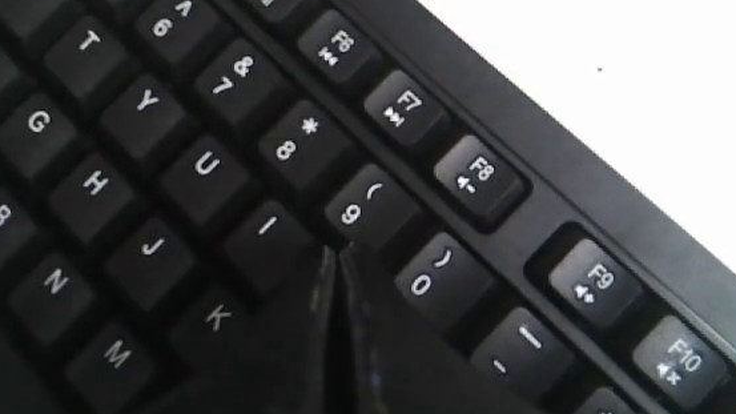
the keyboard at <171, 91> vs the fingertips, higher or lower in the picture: Higher.
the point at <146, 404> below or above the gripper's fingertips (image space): Below.
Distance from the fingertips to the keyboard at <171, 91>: 6.0 cm.
